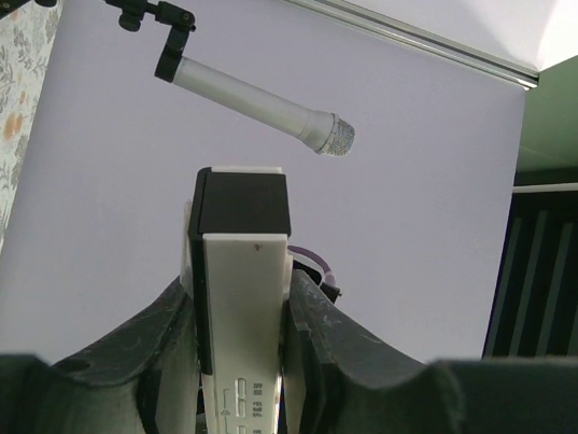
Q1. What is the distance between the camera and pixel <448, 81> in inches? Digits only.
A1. 38.5

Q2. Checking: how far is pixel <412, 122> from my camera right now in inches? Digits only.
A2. 37.6

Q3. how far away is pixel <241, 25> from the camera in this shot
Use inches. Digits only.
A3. 33.5

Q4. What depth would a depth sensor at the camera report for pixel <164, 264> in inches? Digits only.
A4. 31.9

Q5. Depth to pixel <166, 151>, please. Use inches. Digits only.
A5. 31.9

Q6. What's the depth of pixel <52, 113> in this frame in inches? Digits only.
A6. 29.7

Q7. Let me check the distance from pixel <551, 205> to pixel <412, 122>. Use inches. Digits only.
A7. 91.8

